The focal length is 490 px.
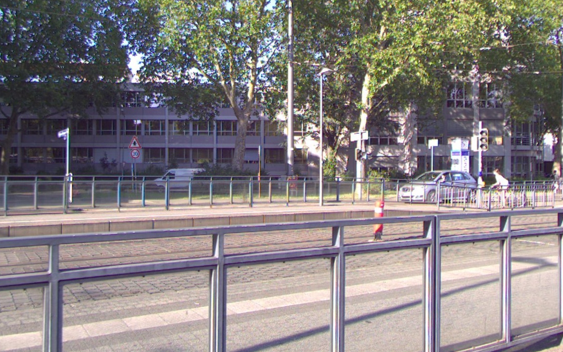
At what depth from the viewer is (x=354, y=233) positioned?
11317mm

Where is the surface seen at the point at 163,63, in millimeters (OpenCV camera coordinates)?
(-7226, -6593, 29336)

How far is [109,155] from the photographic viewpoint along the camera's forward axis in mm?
54317

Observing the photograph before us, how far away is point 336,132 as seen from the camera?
58.3 meters

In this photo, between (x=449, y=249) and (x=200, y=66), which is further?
(x=200, y=66)

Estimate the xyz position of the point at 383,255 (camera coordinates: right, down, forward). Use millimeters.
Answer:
(1762, 1336, 8743)

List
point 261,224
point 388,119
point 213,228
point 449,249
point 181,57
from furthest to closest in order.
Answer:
point 388,119, point 181,57, point 261,224, point 213,228, point 449,249

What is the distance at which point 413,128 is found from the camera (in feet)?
184

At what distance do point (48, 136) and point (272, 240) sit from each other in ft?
166

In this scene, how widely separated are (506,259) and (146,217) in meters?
7.37

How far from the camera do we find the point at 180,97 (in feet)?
109

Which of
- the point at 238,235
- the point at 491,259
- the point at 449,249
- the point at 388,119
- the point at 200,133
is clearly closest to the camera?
the point at 491,259

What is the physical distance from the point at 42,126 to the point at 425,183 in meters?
45.1

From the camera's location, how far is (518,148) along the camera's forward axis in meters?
59.0

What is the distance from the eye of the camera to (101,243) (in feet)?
30.2

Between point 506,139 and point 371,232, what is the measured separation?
52841mm

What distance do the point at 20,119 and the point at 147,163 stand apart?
16.1 metres

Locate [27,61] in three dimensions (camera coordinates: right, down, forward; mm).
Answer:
(-22425, -9671, 41218)

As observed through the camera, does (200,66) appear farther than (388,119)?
No

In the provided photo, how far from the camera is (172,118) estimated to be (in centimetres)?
5932

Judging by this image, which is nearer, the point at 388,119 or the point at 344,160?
the point at 388,119

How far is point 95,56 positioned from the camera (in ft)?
138

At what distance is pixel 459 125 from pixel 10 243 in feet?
180
